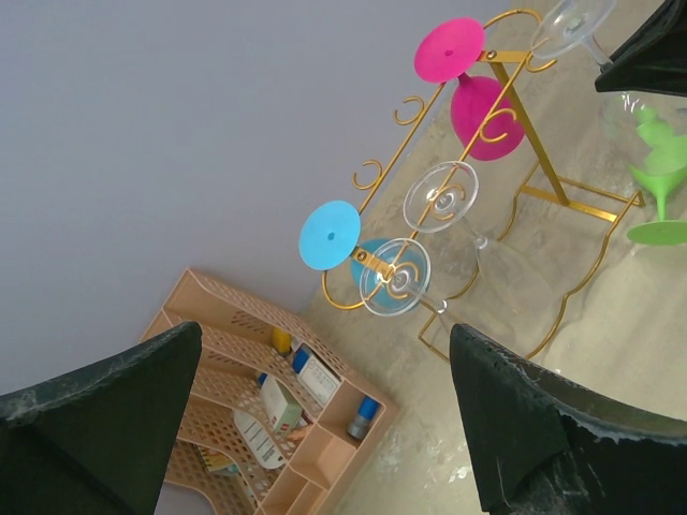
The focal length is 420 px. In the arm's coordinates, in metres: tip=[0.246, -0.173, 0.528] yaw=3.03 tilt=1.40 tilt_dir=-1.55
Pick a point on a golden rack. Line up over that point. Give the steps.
Golden rack: pixel (495, 58)
Spot straight below the gripper: (586, 451)
Gap right in the picture ≈ 0.061 m, ignoring height (the point only appears left of the landing spot because of the viewpoint)
Gap up in the picture ≈ 0.307 m
Picture right, in the arm's axes = (cos(yaw), sin(yaw)) = (cos(3.03), sin(3.03)) = (-0.994, 0.111)
Picture up, in the arm's axes = (-sin(yaw), cos(yaw)) = (-0.111, -0.994)
Move = gap right × picture right + gap up × picture up = 0.061 × (-0.994, 0.111) + 0.307 × (-0.111, -0.994) = (-0.095, -0.298) m
Goal = tip + move = (0.246, -0.173) + (-0.095, -0.298) = (0.151, -0.471) m
Distance to move = √((-0.095)² + (-0.298)²) = 0.313 m
Lined up before the move (within 0.02 m)? 0.313 ≥ 0.02, so no
